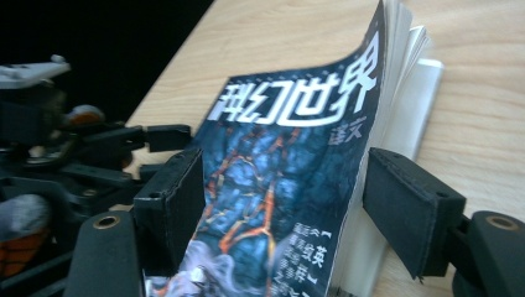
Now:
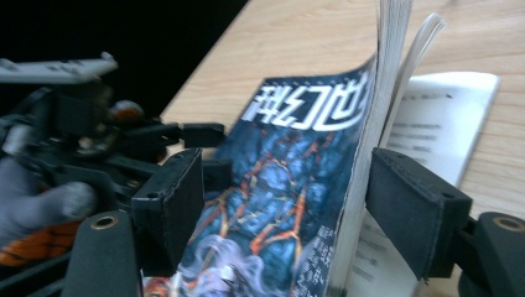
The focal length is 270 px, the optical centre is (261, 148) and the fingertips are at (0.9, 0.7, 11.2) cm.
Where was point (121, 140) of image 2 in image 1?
[80, 147]
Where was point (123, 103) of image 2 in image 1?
[81, 107]
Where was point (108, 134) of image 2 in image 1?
[64, 141]
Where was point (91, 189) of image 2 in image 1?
[43, 201]
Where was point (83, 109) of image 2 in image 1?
[31, 116]
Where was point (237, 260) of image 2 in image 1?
[206, 261]
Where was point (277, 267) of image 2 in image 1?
[250, 265]
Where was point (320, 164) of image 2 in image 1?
[288, 159]
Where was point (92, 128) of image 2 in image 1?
[44, 135]
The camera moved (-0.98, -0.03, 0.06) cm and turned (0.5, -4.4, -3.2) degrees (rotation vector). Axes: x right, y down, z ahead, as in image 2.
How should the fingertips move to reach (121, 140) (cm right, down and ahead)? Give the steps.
Match in image 1: (80, 147)
Lens distortion: small, but the shift is too small to rely on once the turn is undone
Depth by eye ≈ 21.4 cm
Right of the camera = (x − centre x) × depth / focal length = (121 − 261) × 21.4 / 270 = -11.1 cm
Down from the camera = (y − centre y) × depth / focal length = (140 − 148) × 21.4 / 270 = -0.6 cm
Offset = (right, down, depth) − fingertips = (-11.1, -0.6, 21.4) − (0.9, 0.7, 11.2) = (-12.0, -1.3, 10.2) cm
Would the fingertips close on that exact spot? no
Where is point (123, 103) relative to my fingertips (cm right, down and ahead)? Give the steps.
Match in image 1: (81, 107)
Lens distortion: small
Corrected for the turn = (81, 107) rotated by (-0.5, 4.4, 3.2) degrees = (112, 102)
Disparity in x = 112 − 123 = -11 px
Pixels from centre = 112 − 261 = -149 px
Depth = (focal length × move right − pixels from centre × move ahead) / disparity = (270 × (-0.98) − (-149) × 0.06) / (-11) = (-264.6 − (-8.94)) / (-11) = -255.66 / (-11) = 23.2 cm
Right of the camera ≈ -12.0 cm
Down from the camera ≈ -3.9 cm
Offset = (right, down, depth) − fingertips = (-12.0, -3.9, 23.2) − (0.9, 0.7, 11.2) = (-12.9, -4.6, 12.0) cm
Would the fingertips close on that exact spot? no
